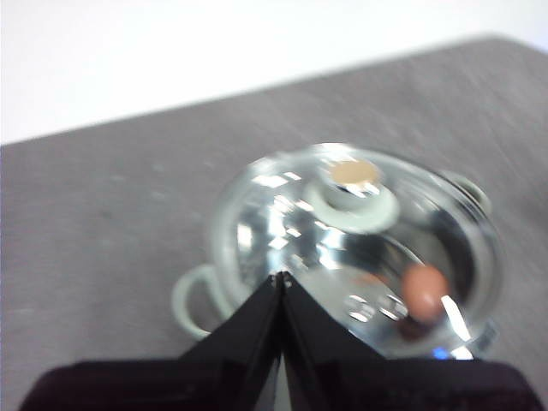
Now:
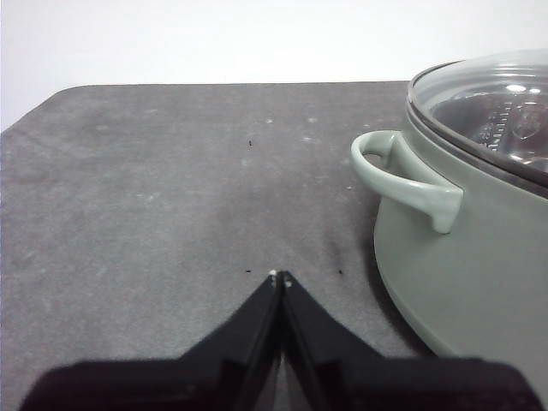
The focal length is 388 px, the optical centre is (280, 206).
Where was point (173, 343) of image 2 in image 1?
out of view
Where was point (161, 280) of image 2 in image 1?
hidden
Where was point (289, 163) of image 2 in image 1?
[145, 230]
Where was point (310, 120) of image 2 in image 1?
[155, 167]
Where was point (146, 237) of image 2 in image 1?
[34, 360]
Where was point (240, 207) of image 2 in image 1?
[110, 298]
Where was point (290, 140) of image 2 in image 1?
[142, 200]
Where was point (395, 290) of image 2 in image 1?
hidden
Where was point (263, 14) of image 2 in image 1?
[78, 61]
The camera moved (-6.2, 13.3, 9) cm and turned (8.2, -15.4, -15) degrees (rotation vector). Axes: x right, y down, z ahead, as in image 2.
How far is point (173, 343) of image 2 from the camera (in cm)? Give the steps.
In image 1: out of view, so can't triangulate
Estimated depth ~ 25.3 cm
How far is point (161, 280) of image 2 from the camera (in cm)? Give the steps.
In image 1: hidden, so can't triangulate
Estimated depth ~ 30.1 cm
